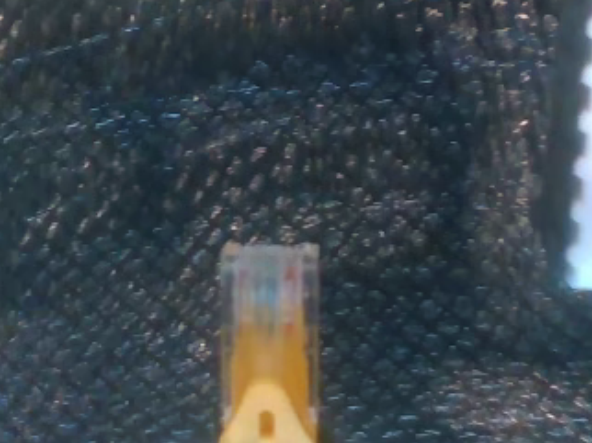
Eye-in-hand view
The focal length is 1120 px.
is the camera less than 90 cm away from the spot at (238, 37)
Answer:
Yes
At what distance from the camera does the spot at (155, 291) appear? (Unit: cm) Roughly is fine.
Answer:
42 cm
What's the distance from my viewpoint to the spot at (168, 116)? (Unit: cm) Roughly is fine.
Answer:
44 cm
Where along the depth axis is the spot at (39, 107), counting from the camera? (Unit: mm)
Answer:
442 mm
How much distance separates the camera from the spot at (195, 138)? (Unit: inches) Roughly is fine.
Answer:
17 in
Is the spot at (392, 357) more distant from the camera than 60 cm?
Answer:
No
